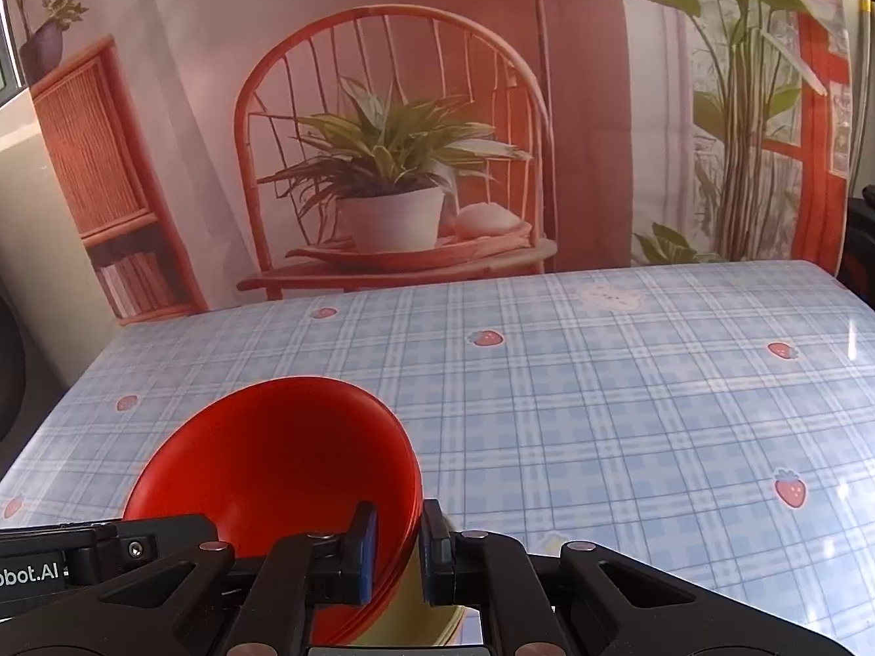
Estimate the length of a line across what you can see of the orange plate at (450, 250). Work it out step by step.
Real size ~ 29.2 cm
Edge pixels: (321, 259), (529, 242)
Size in pixels = sqrt((529 - 321)**2 + (259 - 242)**2) = 209 px
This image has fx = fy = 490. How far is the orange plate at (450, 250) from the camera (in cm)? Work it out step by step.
Distance from the camera = focal length * real size / size in pixels = 490 * 29.2 / 209 = 68.5 cm
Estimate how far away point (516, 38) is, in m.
0.450
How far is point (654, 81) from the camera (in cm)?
45.6
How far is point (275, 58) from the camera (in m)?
0.485
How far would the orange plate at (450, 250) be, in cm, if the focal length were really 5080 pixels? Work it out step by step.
Distance from the camera = focal length * real size / size in pixels = 5080 * 29.2 / 209 = 709.7 cm
